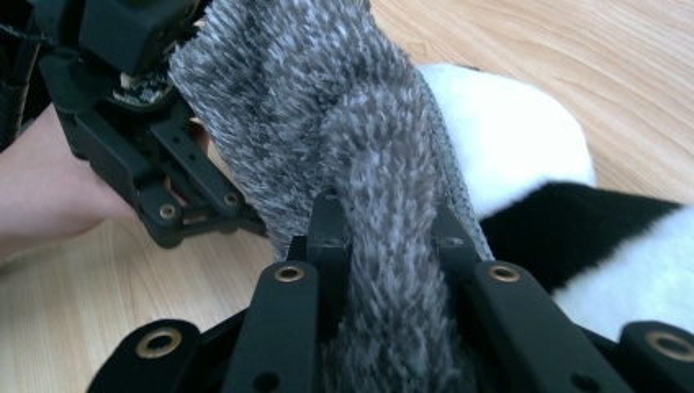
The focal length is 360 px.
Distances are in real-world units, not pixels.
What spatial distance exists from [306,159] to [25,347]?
0.942 ft

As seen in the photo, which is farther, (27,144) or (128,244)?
(128,244)

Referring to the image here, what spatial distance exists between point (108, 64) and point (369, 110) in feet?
0.36

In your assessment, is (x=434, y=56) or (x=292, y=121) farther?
(x=434, y=56)

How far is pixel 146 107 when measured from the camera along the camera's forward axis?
133 millimetres

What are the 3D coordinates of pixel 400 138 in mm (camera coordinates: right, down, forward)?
(13, -14, 87)

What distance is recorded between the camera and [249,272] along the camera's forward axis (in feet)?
0.78

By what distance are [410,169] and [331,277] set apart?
3.1 centimetres

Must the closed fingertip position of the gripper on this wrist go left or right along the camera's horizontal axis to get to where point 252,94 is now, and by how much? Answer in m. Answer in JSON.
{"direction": "left", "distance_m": 0.038}

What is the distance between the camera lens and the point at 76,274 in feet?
0.88

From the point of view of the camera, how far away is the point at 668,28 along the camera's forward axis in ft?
0.82

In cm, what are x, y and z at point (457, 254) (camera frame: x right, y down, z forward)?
(2.4, 1.3, 7.7)

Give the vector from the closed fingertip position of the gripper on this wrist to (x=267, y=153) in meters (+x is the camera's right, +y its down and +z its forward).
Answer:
(-0.034, -0.020, 0.001)

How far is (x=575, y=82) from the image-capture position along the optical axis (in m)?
0.25

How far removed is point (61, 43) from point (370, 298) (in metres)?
0.14

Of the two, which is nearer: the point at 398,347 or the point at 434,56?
the point at 398,347

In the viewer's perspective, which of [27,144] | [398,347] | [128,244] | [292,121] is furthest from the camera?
[128,244]

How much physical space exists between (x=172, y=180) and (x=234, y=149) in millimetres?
37

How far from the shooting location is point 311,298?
2.52 inches

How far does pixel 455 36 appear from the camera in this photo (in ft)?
0.94

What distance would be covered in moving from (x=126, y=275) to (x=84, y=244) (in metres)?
0.06

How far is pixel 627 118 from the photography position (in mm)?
227

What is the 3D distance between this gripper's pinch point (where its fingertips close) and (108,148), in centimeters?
9.4

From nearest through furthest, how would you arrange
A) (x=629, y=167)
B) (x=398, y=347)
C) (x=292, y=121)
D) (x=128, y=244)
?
(x=398, y=347), (x=292, y=121), (x=629, y=167), (x=128, y=244)

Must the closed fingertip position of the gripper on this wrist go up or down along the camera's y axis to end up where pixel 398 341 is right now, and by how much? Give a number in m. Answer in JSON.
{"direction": "down", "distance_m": 0.022}

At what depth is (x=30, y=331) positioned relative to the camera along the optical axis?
0.26 metres

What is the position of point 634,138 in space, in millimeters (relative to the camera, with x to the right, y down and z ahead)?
(180, -36, 221)
